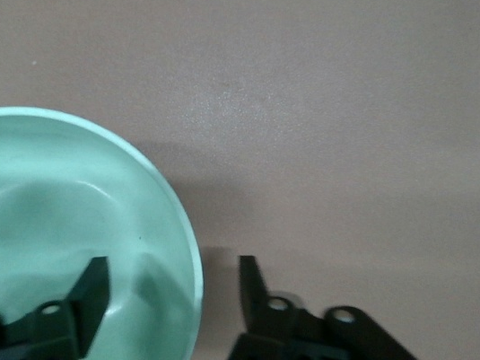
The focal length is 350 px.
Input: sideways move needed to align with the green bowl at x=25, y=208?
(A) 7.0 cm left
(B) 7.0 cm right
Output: A
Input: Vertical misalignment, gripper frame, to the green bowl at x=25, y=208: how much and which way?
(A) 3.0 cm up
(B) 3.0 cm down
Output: A
